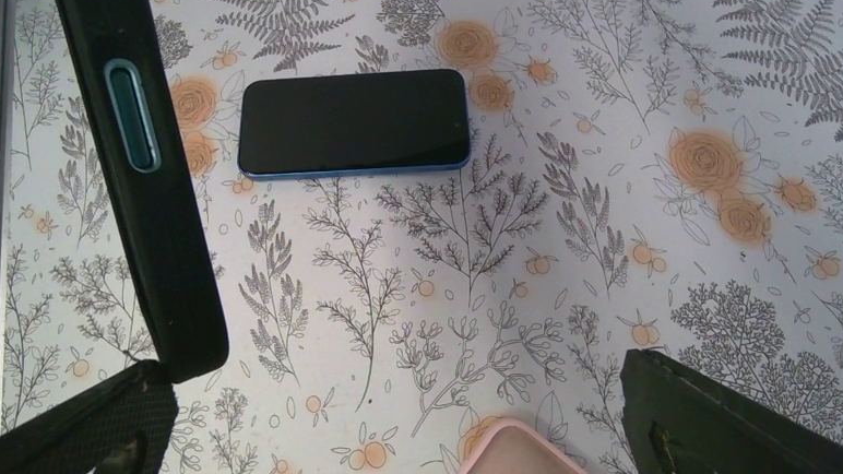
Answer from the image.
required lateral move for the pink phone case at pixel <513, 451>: right
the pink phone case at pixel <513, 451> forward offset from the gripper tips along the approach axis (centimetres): 9.8
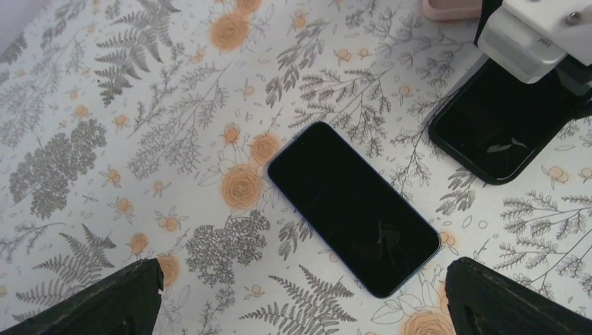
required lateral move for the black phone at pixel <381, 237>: right
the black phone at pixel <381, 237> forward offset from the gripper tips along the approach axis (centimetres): 12.3
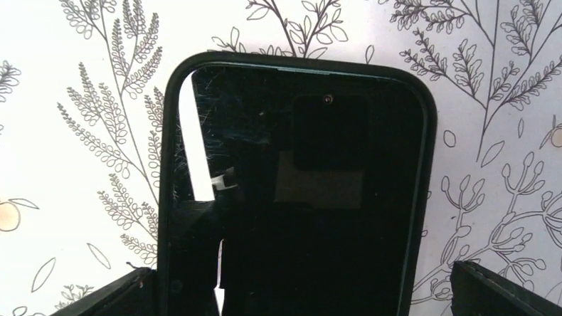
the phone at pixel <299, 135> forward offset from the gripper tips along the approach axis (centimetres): 1.8
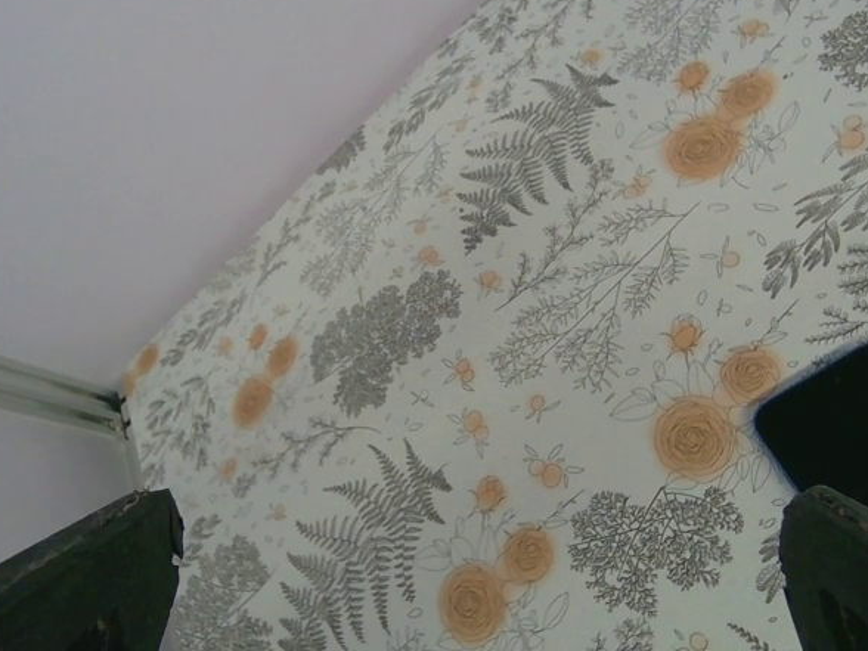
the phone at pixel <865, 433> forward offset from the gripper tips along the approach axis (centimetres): 15.2
